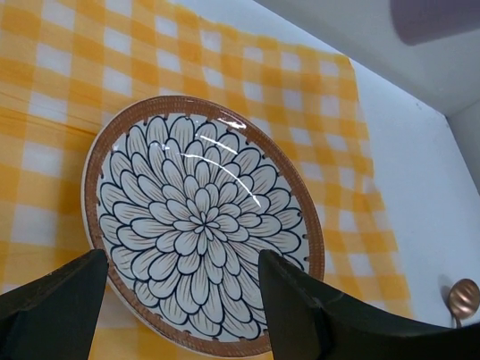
Prompt: What forward distance along the approach axis separates the fingertips from the flower-patterned plate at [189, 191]? A rough figure will do.
Response: 116 millimetres

Prompt: What forward distance along the approach axis separates the fingertips from the spoon? A rough figure will do.
Response: 110 millimetres

Prompt: What forward distance along the approach axis separates the fingertips from the cloth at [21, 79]? A rough figure will do.
Response: 153 millimetres

